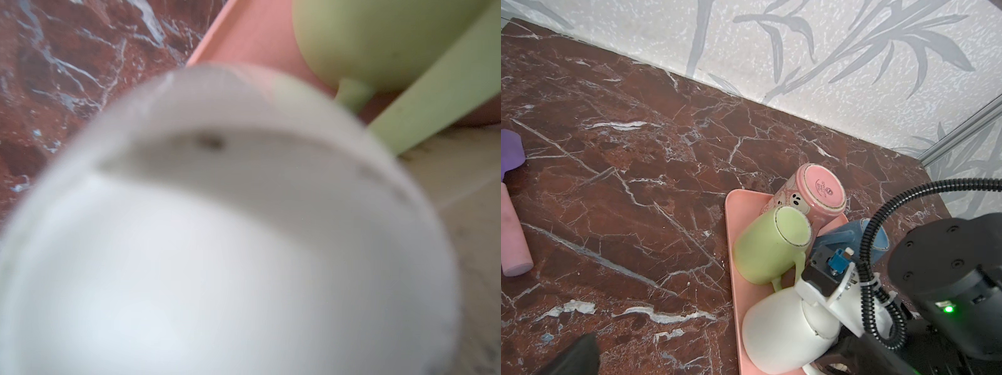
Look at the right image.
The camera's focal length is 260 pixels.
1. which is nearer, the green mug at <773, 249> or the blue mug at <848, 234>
The green mug
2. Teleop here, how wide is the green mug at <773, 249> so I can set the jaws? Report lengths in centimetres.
7.8 cm
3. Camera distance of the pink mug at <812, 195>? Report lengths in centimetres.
34.9 cm
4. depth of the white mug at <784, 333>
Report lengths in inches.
10.9 in
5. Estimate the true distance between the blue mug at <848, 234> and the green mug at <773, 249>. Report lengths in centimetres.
13.8 cm
